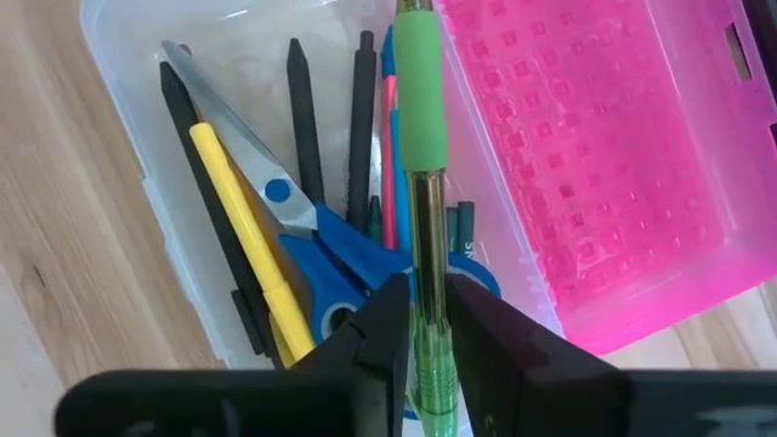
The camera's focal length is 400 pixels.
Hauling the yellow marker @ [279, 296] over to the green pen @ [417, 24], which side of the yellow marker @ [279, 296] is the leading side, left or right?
right
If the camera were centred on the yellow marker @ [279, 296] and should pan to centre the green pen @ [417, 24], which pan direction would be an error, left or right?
left
